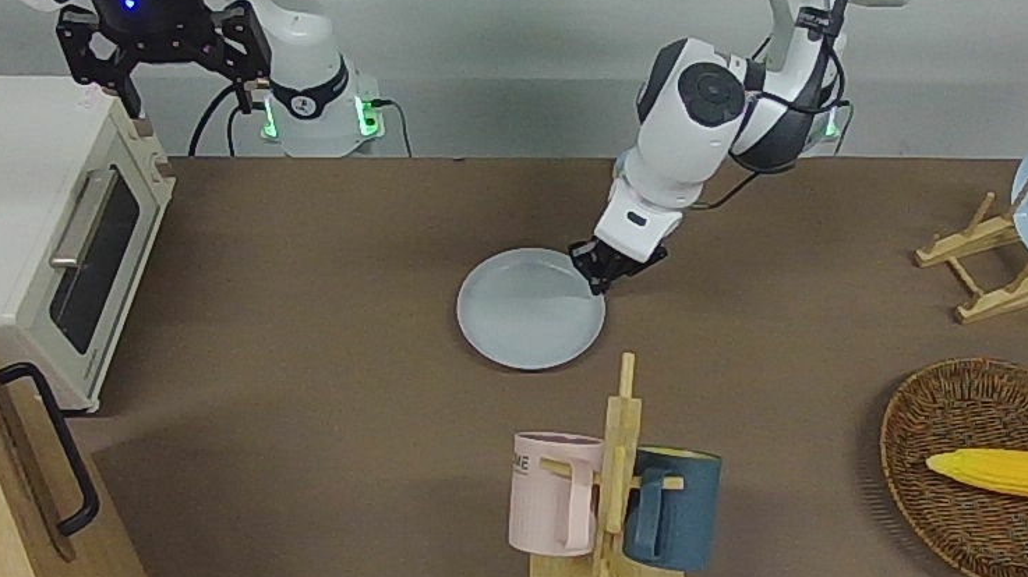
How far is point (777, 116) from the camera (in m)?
0.88
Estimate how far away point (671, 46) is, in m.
0.90
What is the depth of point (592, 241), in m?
1.00
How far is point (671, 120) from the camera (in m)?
0.81
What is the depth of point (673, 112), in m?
0.81
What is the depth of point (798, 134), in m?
0.89
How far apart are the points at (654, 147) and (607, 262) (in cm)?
21.1
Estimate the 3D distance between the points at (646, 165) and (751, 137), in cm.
12.1
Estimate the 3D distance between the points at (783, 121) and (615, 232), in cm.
20.7
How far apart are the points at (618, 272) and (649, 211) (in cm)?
16.7
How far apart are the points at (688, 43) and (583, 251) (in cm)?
26.1
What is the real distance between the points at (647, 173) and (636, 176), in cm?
1.6
